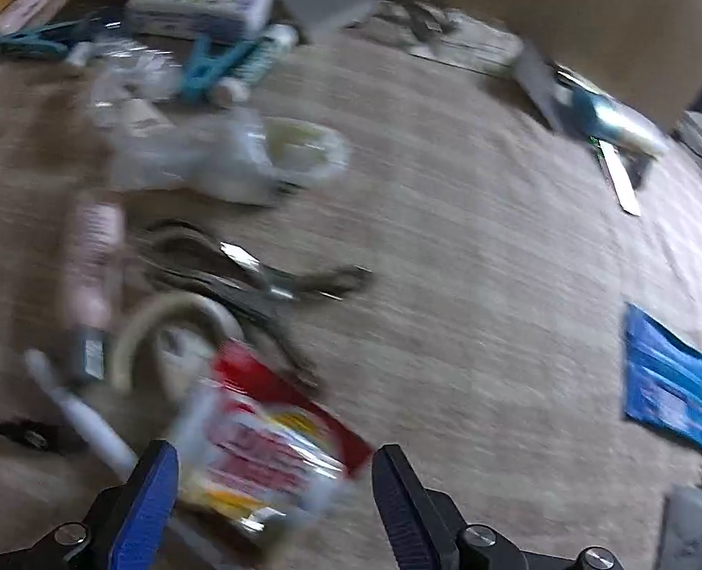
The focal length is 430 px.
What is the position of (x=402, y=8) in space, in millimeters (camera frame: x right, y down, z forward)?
(45, -195, 259)

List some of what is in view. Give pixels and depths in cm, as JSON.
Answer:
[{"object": "pink tube", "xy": [94, 265], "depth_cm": 12.5}]

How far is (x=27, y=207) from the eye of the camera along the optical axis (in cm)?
14.3

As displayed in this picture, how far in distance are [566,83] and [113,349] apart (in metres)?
0.381

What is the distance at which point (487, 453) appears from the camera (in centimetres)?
15.9

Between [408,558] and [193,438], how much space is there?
7.6 cm

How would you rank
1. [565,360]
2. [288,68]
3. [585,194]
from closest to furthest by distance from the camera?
[565,360]
[288,68]
[585,194]

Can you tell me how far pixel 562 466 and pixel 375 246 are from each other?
13.0 cm

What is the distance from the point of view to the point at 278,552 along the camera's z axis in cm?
11.9

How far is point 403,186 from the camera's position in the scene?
0.658ft

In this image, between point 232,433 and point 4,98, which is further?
point 4,98

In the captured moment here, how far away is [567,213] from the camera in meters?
0.235

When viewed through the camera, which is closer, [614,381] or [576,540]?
[576,540]

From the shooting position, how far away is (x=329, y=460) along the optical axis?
0.436 ft

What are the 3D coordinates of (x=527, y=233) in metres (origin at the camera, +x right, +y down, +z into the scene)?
(0.094, -0.029, 0.215)

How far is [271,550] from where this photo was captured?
117mm

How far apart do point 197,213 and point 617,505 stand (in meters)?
0.245

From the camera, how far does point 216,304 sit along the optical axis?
135 mm
